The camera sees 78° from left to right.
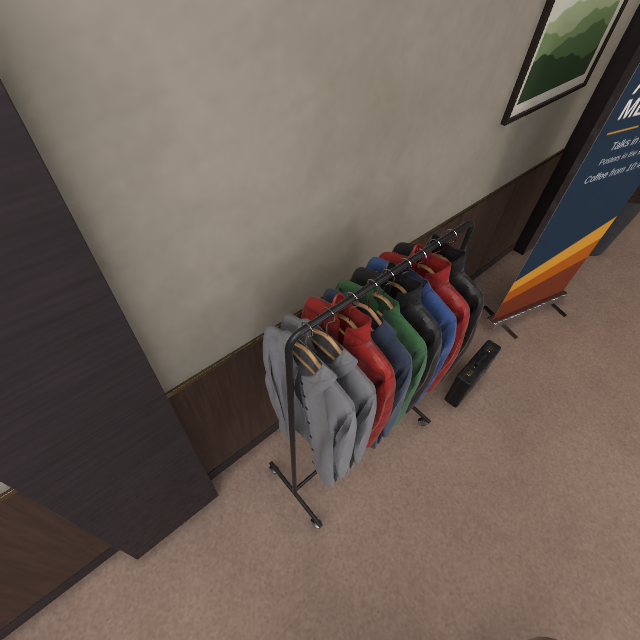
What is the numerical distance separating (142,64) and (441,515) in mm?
2471

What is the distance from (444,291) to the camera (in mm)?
1517

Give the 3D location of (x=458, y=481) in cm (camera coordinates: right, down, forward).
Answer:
(84.9, 98.9, 242.5)

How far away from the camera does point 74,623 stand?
1.922 m

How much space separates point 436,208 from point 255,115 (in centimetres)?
140.6

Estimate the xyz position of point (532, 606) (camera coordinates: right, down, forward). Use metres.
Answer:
(1.090, 1.470, 2.031)

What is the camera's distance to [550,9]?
5.739 feet

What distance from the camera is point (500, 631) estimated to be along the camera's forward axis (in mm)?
1961

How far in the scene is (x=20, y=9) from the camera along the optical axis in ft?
2.264

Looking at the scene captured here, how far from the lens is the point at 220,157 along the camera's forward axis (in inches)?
44.36

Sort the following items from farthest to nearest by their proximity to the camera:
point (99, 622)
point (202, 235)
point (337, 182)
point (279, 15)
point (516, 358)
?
point (516, 358) → point (99, 622) → point (337, 182) → point (202, 235) → point (279, 15)

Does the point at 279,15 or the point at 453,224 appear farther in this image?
the point at 453,224

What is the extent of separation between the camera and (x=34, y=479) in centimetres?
123.0

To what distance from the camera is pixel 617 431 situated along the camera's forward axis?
2677mm

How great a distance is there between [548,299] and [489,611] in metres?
2.372

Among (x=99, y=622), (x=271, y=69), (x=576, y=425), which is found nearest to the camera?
(x=271, y=69)

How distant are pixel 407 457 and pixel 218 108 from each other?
2209 mm

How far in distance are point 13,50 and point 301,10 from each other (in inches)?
26.52

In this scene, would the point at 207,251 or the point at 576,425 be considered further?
the point at 576,425

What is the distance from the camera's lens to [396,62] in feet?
4.469

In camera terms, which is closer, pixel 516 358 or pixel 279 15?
pixel 279 15

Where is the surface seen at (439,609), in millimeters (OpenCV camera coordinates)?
(607, 1470, 2009)

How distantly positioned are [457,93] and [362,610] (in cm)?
249.0
